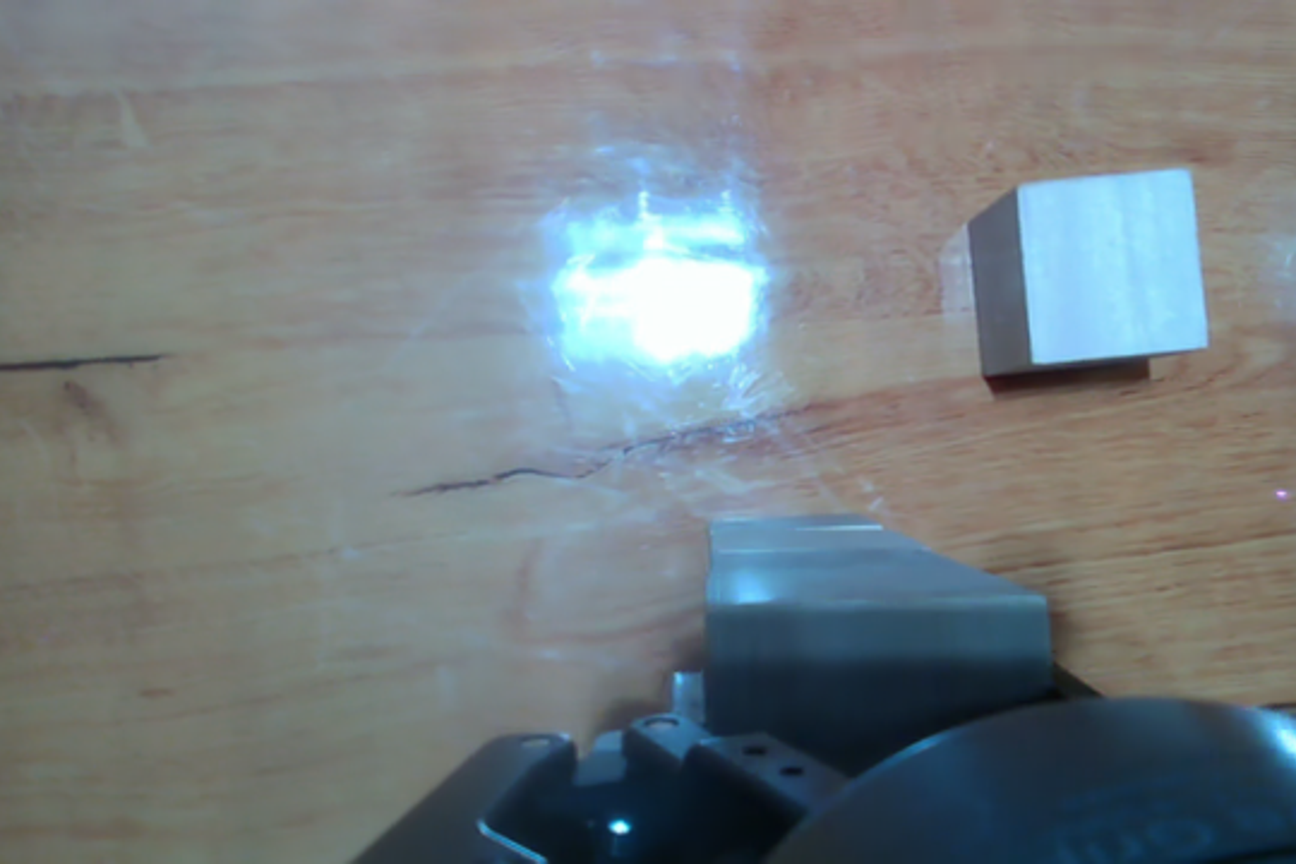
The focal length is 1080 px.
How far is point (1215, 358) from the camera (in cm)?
41.8
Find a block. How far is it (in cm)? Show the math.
Position in the image: (1086, 243)
Opposite edges: (972, 283), (1198, 258)
Size in the image = √((1198 − 972)² + (283 − 258)²) = 227 px
Actual size ≈ 7.8 cm
Depth = focal length × actual size ÷ size in the image = 1080 × 7.8 ÷ 227 = 37.1 cm
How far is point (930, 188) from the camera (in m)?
0.419
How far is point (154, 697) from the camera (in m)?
0.416
